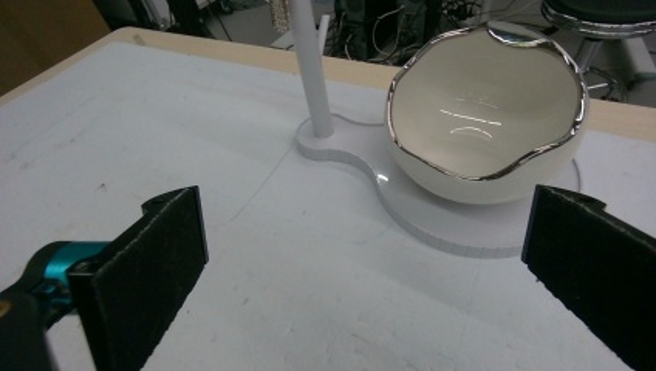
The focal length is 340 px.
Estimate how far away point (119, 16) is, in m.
2.114
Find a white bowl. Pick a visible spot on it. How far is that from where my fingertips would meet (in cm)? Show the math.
Where the fingertips would meet: at (354, 204), depth ≈ 11.2 cm
White bowl: at (488, 95), depth ≈ 27.9 cm
Ahead = object depth − fingertip depth = 27.9 − 11.2 = 16.7 cm
Right of the fingertips ≈ 12.5 cm
Down from the fingertips ≈ -8.2 cm
Distance = √(ahead² + right² + down²) = √(16.7² + 12.5² + (-8.2)²) = 22.4 cm
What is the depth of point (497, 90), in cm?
27.2
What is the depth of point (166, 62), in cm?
51.7
